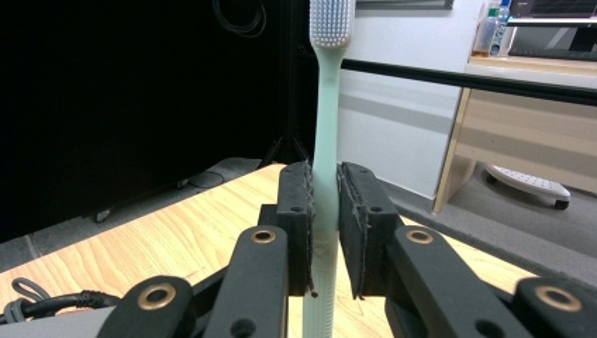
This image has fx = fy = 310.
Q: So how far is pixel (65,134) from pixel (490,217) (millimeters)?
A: 1876
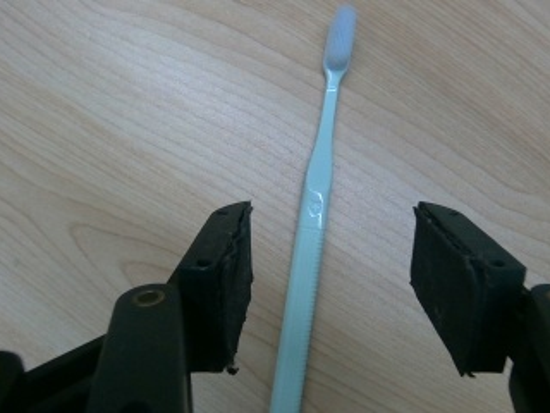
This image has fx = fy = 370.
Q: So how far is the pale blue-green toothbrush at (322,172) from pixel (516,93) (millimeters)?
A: 106
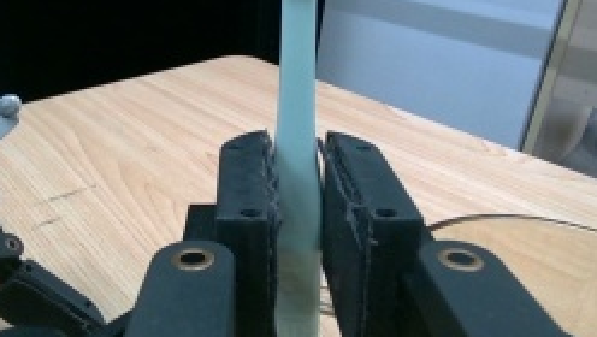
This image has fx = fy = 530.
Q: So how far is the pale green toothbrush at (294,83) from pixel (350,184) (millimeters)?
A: 26
